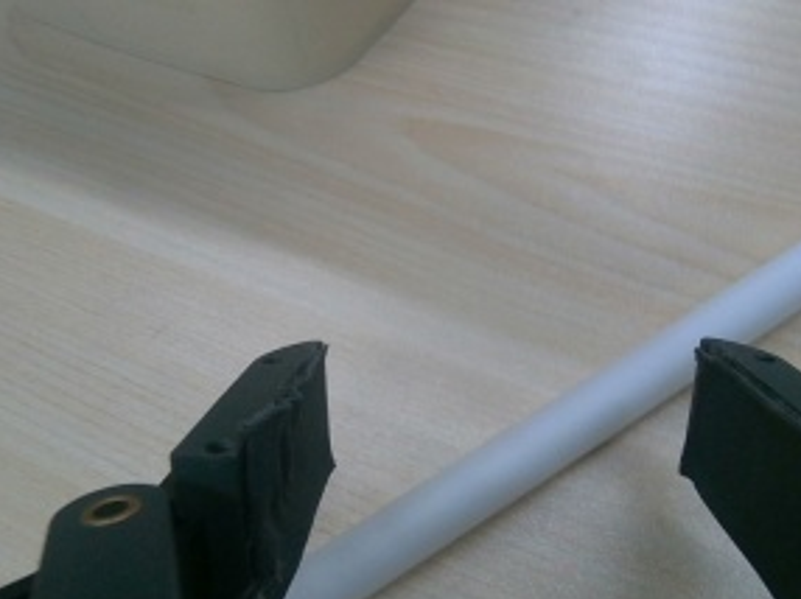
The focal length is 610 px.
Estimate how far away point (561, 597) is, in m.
0.112
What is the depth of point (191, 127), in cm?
17.7
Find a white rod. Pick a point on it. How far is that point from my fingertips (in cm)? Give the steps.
Where the fingertips would meet: at (500, 371), depth ≈ 11.2 cm
White rod: at (589, 421), depth ≈ 12.3 cm
Forward = object depth - fingertip depth = 12.3 - 11.2 = 1.1 cm
Right of the fingertips ≈ 1.9 cm
Down from the fingertips ≈ 1.1 cm
Total distance = √(forward² + right² + down²) = √(1.1² + 1.9² + 1.1²) = 2.5 cm
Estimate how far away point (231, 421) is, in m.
0.071
